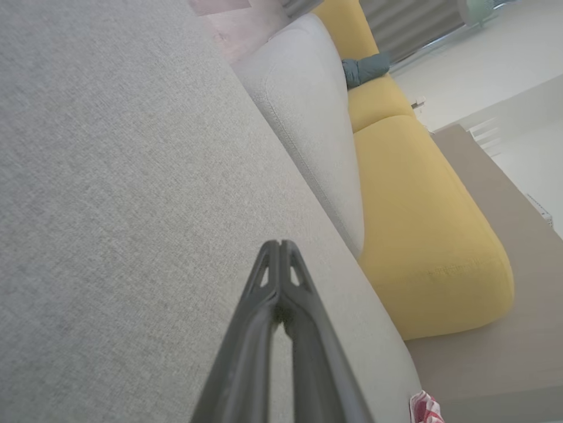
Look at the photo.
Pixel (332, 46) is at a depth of 2241 mm.
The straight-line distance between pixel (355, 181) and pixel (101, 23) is 826 mm.
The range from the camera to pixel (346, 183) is 799 mm.
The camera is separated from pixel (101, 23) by 207 mm.
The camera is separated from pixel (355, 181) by 943 mm.
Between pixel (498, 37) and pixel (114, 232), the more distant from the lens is pixel (498, 37).
